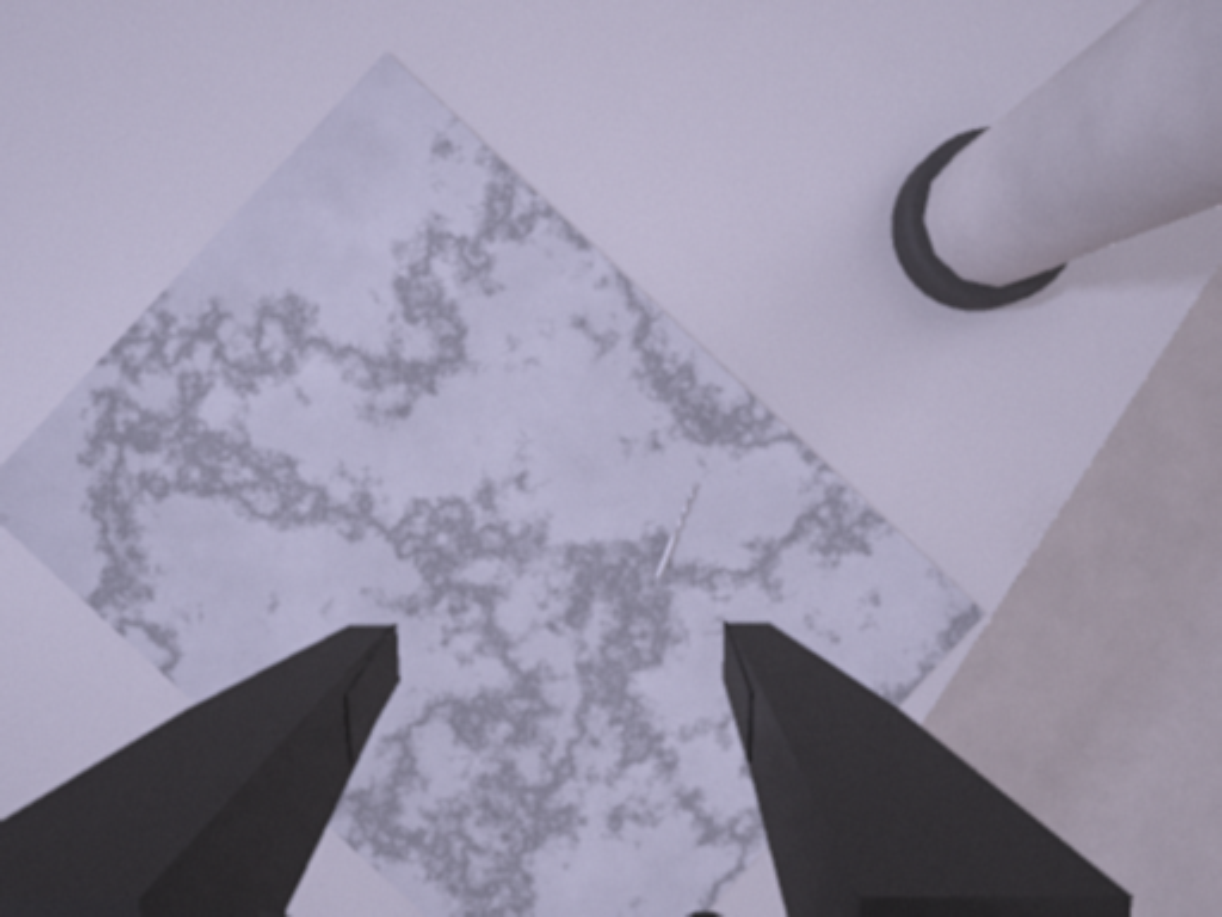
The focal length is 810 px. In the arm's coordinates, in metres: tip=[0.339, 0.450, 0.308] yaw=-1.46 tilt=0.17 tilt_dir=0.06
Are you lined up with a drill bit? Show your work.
Drill bit: at (674, 533)
Going straight down, the gripper lands at: (590, 520)
Error right in the picture ≈ 0.045 m
Error up in the picture ≈ -0.007 m
Picture right, in the arm's axes = (cos(yaw), sin(yaw)) = (cos(-1.46), sin(-1.46)) = (0.111, -0.994)
Picture up, in the arm's axes = (-sin(yaw), cos(yaw)) = (0.994, 0.111)
Move = error right · picture right + error up · picture up = 0.045 · (0.111, -0.994) + (-0.007) · (0.994, 0.111) = (-0.002, -0.046) m
New position = tip + move = (0.339, 0.450) + (-0.002, -0.046) = (0.337, 0.404) m
Length of the move = √((-0.002)² + (-0.046)²) = 0.046 m
Lined up (within 0.02 m)? 0.046 ≥ 0.02, so no
